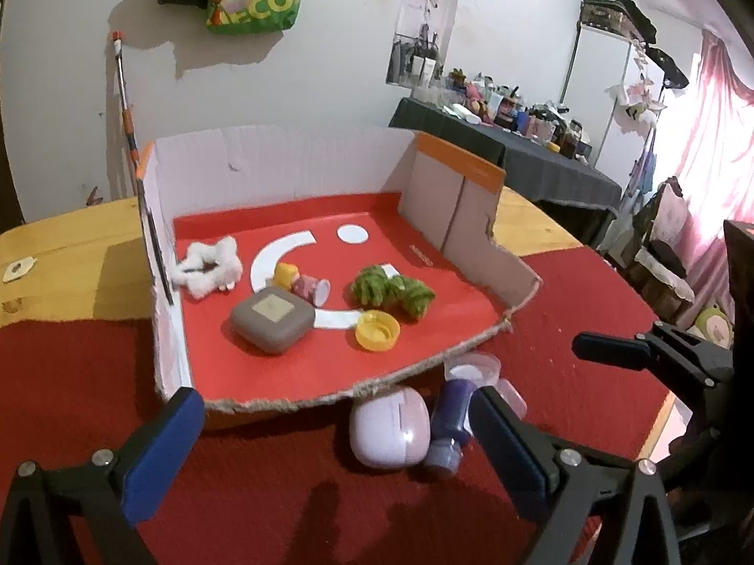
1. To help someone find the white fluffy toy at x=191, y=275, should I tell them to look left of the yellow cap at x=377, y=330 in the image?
Yes
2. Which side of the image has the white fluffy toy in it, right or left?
Left
